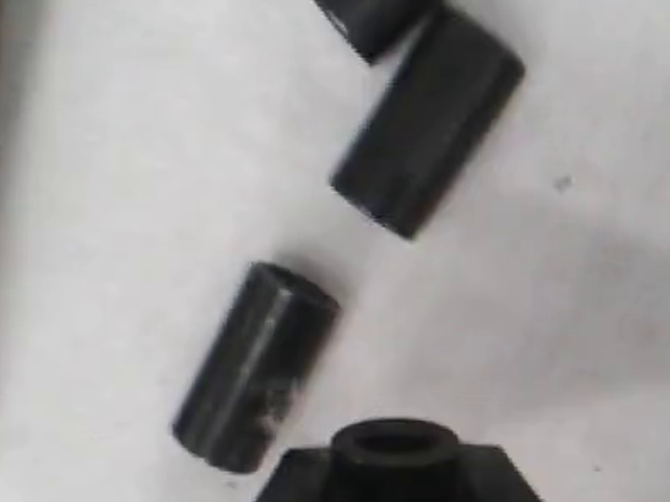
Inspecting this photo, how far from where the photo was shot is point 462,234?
0.145 metres

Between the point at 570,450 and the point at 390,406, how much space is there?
3.3cm

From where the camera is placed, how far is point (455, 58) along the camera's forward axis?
127 millimetres

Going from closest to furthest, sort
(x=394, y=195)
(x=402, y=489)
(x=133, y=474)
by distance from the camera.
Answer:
(x=402, y=489)
(x=394, y=195)
(x=133, y=474)

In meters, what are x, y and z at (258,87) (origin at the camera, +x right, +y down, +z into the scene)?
(-0.013, -0.028, 0.146)

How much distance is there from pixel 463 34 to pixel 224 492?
3.68 inches

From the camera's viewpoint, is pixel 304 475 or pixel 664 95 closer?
pixel 304 475

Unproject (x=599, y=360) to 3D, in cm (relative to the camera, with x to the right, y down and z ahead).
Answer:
(4.6, 1.9, 14.4)

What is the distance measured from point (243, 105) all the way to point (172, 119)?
0.013m

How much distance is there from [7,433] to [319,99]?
8.7cm

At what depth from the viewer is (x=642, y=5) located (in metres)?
0.133

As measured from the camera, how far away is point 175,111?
0.490ft

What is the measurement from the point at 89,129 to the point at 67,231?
19mm

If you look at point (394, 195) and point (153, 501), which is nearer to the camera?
point (394, 195)

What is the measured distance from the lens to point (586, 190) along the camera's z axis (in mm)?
140

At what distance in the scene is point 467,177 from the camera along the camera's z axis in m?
0.143

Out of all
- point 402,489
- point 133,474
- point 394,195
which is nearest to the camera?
point 402,489

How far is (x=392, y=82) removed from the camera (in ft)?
0.436

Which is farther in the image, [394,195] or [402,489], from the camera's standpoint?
[394,195]

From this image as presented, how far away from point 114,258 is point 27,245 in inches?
0.64

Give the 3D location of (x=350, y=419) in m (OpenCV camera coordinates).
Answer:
(0.003, 0.031, 0.153)

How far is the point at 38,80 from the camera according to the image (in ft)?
0.501

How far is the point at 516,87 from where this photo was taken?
0.438 feet
